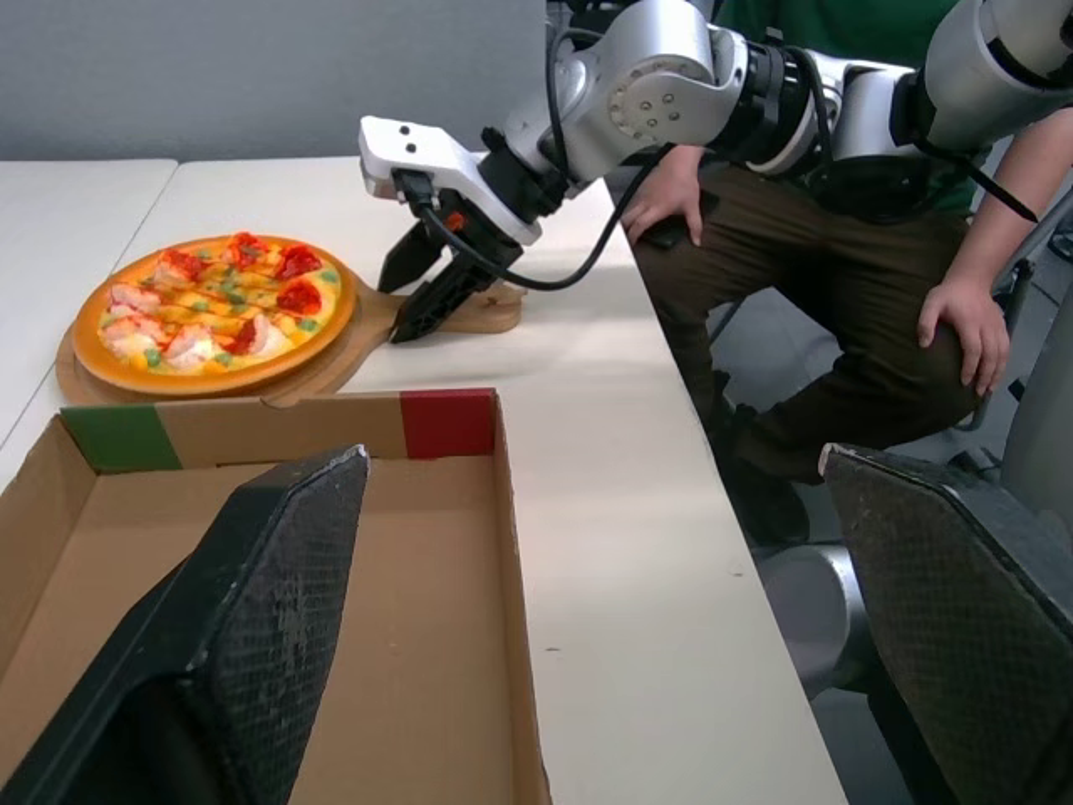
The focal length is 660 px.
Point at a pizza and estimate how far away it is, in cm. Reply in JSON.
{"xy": [208, 312], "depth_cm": 39.9}
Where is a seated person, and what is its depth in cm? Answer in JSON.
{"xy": [839, 284], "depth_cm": 91.0}
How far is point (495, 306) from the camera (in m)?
0.441
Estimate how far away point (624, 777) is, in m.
0.248
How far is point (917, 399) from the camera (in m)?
0.874
